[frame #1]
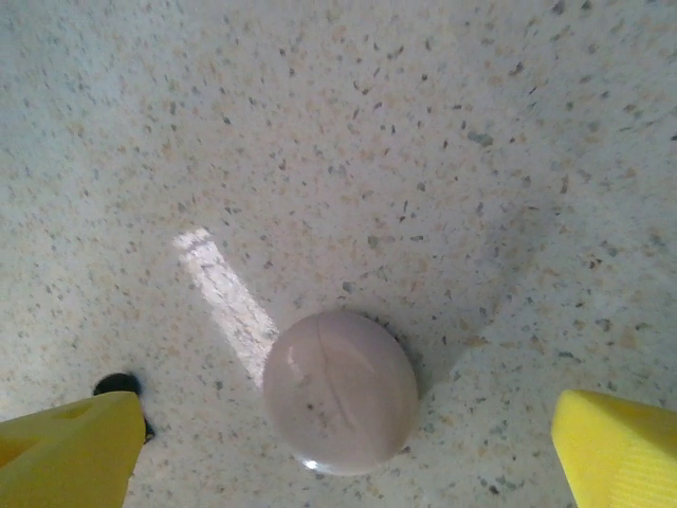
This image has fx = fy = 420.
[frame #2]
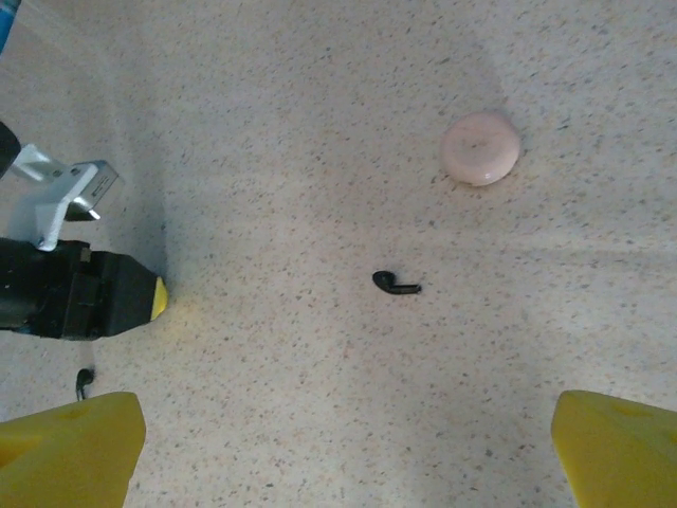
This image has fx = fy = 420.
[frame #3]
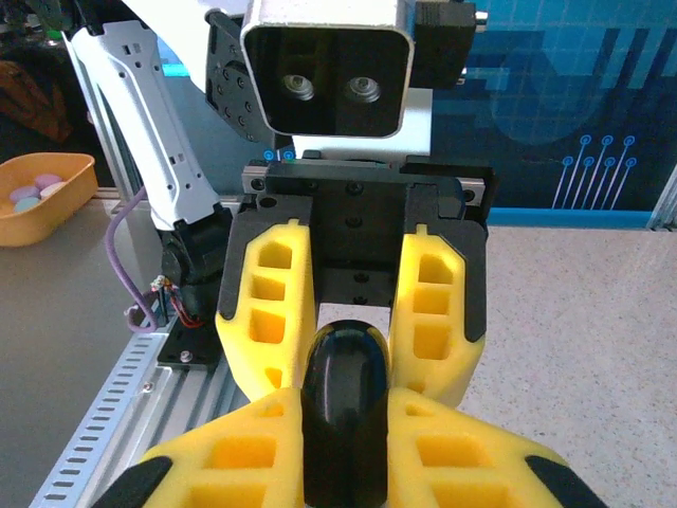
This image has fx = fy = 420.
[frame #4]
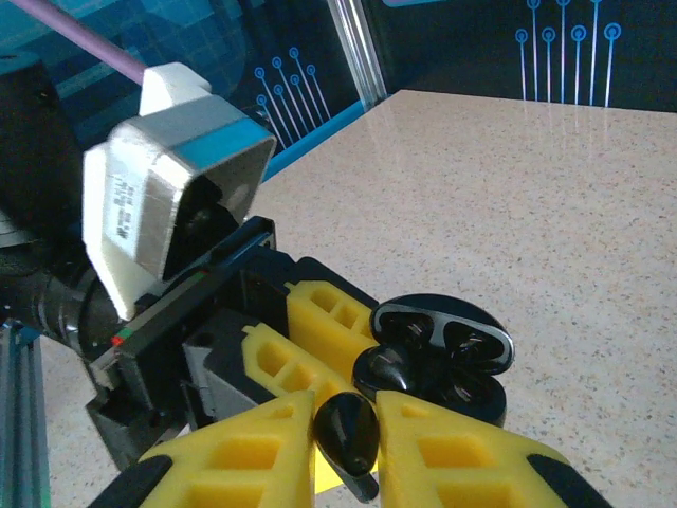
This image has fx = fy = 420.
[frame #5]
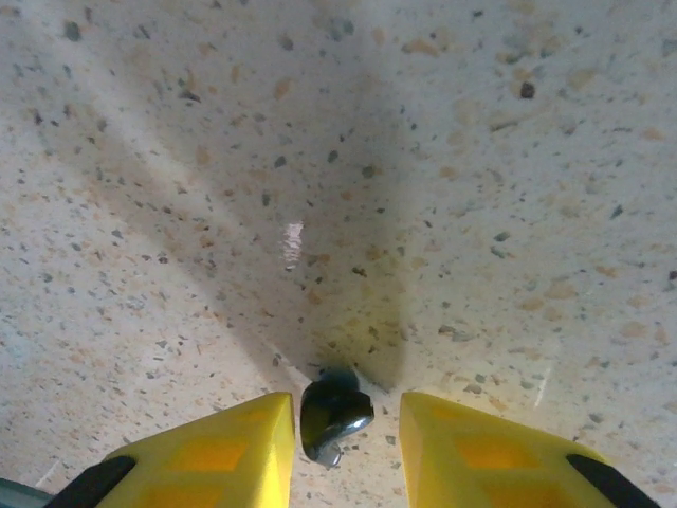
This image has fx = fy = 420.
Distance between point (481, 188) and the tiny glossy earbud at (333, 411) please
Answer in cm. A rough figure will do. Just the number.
6

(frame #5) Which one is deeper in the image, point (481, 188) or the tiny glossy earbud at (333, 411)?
tiny glossy earbud at (333, 411)

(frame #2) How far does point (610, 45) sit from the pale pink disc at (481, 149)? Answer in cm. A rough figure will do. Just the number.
11

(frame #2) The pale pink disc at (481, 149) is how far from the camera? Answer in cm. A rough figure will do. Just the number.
26

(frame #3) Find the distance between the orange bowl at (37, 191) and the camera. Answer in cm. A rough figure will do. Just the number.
79

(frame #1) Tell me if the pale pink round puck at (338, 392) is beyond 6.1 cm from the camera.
yes

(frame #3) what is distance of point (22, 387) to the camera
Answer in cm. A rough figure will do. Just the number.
46

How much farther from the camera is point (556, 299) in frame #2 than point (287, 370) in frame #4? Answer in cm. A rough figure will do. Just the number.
11

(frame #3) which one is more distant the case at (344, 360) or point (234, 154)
point (234, 154)

